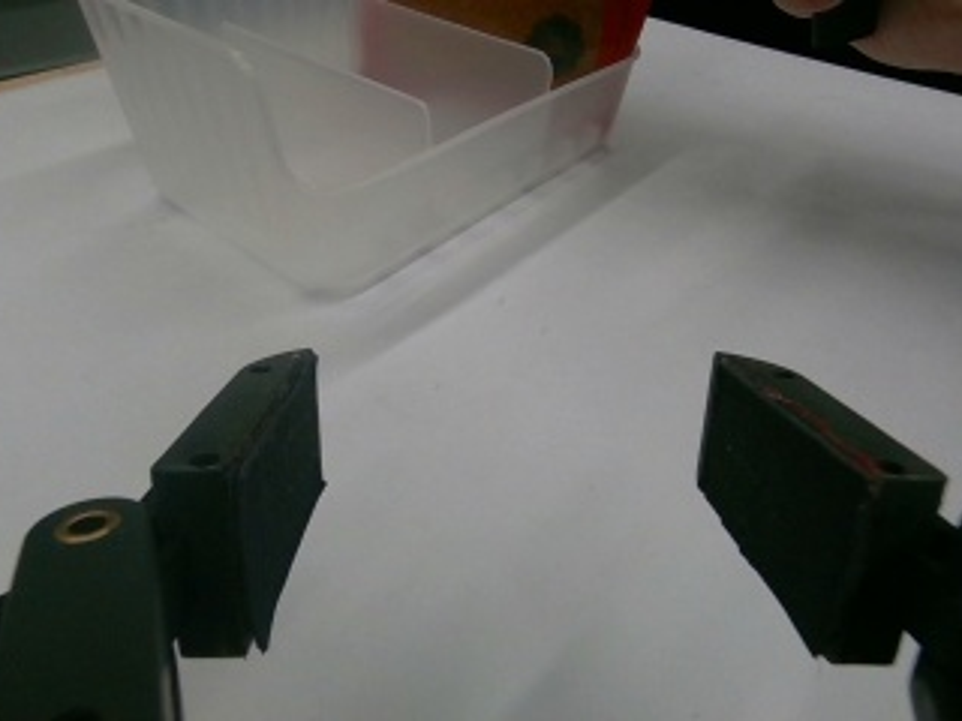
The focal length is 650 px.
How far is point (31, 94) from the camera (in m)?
0.37
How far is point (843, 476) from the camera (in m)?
0.07
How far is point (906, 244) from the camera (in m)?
0.31
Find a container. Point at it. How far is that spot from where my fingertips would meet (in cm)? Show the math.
Where the fingertips would meet: at (507, 398), depth ≈ 11.2 cm
Container: at (344, 124), depth ≈ 26.5 cm
Forward = object depth - fingertip depth = 26.5 - 11.2 = 15.3 cm
Right of the fingertips ≈ -5.2 cm
Down from the fingertips ≈ -10.3 cm
Distance = √(forward² + right² + down²) = √(15.3² + (-5.2)² + (-10.3)²) = 19.2 cm
